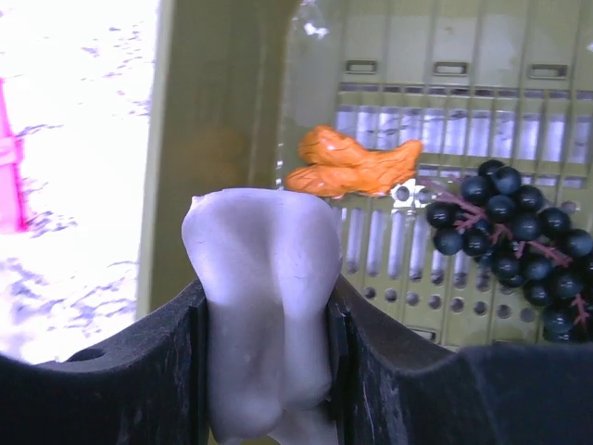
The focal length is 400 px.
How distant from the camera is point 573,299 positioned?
256mm

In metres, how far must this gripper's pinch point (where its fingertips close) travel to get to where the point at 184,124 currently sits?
0.093

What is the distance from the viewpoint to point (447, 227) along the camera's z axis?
0.865 feet

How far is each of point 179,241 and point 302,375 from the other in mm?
120

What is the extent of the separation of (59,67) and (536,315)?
1.517 feet

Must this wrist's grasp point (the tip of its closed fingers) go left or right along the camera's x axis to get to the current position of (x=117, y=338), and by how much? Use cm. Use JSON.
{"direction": "left", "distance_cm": 2.8}

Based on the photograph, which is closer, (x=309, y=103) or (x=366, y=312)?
(x=366, y=312)

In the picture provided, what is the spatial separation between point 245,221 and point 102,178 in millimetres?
318

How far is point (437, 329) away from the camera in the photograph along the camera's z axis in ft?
0.976

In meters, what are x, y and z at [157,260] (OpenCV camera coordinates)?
(-0.065, 0.018, 0.187)

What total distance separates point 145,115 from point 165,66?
0.205 meters

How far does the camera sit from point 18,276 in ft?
1.304

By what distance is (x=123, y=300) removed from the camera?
1.227 ft

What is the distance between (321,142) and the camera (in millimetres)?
285

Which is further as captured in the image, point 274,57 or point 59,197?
point 59,197

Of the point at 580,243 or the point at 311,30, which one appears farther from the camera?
the point at 311,30

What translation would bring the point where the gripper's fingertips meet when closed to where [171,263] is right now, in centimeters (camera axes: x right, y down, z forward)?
(-5.3, 0.1, 4.9)

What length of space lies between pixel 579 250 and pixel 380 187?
12.6 cm

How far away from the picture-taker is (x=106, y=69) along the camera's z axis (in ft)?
1.213

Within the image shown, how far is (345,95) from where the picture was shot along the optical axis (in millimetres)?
307

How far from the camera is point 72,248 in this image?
383mm

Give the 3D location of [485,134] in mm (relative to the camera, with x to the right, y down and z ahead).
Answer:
(135, -62, 287)

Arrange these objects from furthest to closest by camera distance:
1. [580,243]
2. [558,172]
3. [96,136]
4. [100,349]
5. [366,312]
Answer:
1. [96,136]
2. [558,172]
3. [580,243]
4. [366,312]
5. [100,349]

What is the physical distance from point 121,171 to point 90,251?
84mm

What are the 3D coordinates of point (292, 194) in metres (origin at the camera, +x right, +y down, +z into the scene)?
(-0.001, -0.008, 0.111)

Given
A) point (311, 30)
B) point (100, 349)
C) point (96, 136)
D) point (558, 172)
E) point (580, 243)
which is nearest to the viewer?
point (100, 349)

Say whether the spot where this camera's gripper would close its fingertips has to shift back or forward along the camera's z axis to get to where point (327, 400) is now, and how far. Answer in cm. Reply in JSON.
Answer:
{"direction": "back", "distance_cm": 4.2}
